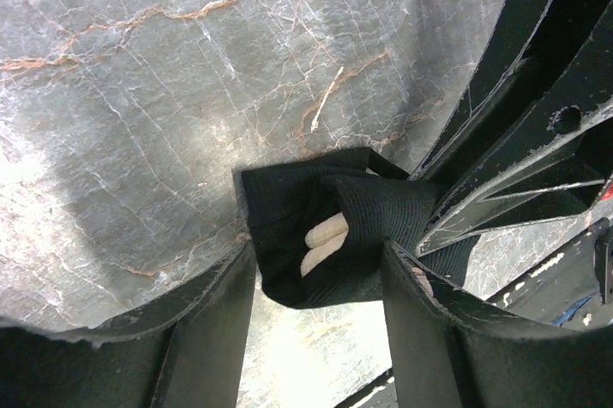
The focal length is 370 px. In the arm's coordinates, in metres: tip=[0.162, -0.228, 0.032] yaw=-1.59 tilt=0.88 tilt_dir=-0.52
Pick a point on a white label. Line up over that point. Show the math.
White label: pixel (325, 241)
Going straight down, the gripper lands at: (316, 249)
Gap right in the picture ~ 0.002 m
Gap up in the picture ~ 0.004 m
Picture right, in the arm's axes = (cos(yaw), sin(yaw)) = (cos(-1.59), sin(-1.59)) = (-0.019, -1.000)
Picture up, in the arm's axes = (-sin(yaw), cos(yaw)) = (1.000, -0.019)
Move = gap right * picture right + gap up * picture up = 0.002 * (-0.019, -1.000) + 0.004 * (1.000, -0.019) = (0.004, -0.002) m
New position = tip + move = (0.162, -0.228) + (0.004, -0.002) = (0.166, -0.230) m
Length of the move = sqrt(0.004**2 + (-0.002)**2) = 0.004 m
Lined up to begin with (within 0.02 m)? 0.004 < 0.02, so yes
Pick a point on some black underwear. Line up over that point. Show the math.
Black underwear: pixel (290, 202)
Going straight down, the gripper lands at: (316, 249)
Gap right in the picture ~ -0.003 m
Gap up in the picture ~ 0.018 m
Picture right, in the arm's axes = (cos(yaw), sin(yaw)) = (cos(-1.59), sin(-1.59)) = (-0.019, -1.000)
Picture up, in the arm's axes = (-sin(yaw), cos(yaw)) = (1.000, -0.019)
Move = gap right * picture right + gap up * picture up = -0.003 * (-0.019, -1.000) + 0.018 * (1.000, -0.019) = (0.018, 0.003) m
New position = tip + move = (0.162, -0.228) + (0.018, 0.003) = (0.180, -0.225) m
Length of the move = sqrt(0.018**2 + 0.003**2) = 0.018 m
Lined up to begin with (within 0.02 m)? 0.018 < 0.02, so yes
